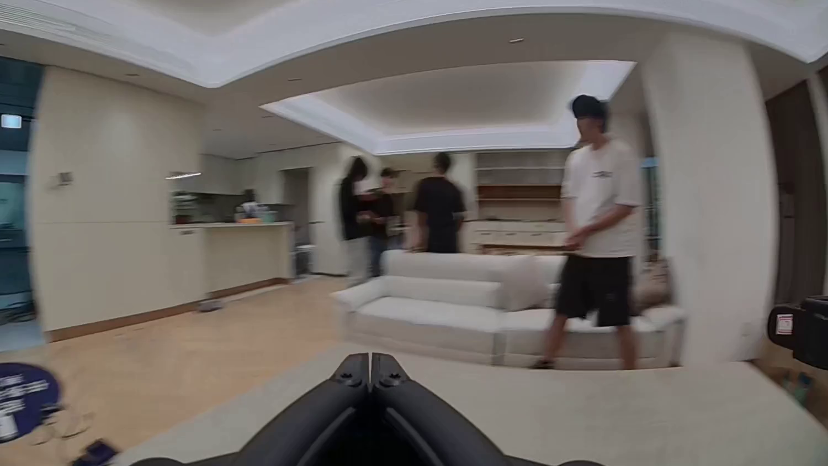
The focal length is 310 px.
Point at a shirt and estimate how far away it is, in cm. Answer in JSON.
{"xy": [439, 197], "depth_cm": 291.5}
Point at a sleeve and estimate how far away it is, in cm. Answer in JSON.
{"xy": [630, 188], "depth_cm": 119.7}
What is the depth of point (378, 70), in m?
2.582
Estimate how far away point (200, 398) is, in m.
1.511
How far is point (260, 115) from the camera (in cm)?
379.9
